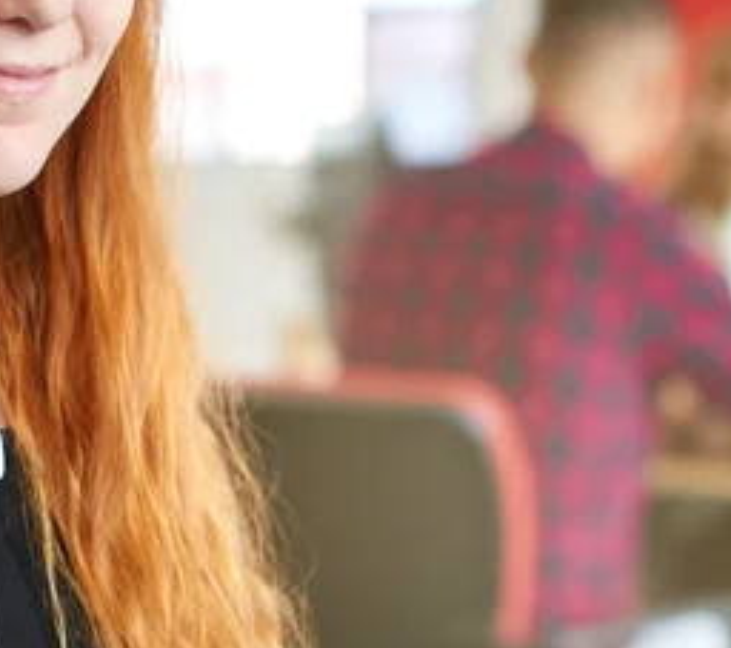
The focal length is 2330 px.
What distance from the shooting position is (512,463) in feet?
8.37

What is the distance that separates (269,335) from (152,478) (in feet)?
18.0

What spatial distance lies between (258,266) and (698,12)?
144cm

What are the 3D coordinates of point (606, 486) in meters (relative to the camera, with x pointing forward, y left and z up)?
(2.90, -0.30, -0.20)

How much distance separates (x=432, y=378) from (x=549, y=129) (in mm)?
345

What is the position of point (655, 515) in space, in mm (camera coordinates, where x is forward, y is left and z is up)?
(3611, -446, -295)

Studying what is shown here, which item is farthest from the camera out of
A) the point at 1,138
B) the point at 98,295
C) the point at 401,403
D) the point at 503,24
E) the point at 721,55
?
the point at 503,24

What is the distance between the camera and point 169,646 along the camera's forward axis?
3.77 ft

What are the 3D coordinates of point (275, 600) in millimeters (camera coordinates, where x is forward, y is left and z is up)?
(1299, 50, -154)

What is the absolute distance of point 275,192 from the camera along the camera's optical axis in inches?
264

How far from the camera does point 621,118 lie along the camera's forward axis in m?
3.15

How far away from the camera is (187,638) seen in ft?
3.84

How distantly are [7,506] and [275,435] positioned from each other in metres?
1.51

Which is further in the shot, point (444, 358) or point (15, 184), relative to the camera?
point (444, 358)

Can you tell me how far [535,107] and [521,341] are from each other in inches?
14.0

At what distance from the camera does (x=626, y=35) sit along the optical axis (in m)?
3.14

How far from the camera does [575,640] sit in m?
2.64

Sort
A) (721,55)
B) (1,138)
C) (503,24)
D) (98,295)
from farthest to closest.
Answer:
(503,24)
(721,55)
(98,295)
(1,138)

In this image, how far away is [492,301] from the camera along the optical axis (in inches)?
115

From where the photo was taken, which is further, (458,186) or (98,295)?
(458,186)

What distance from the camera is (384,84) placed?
268 inches

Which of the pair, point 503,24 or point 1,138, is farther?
point 503,24

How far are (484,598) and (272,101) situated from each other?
4.26 m
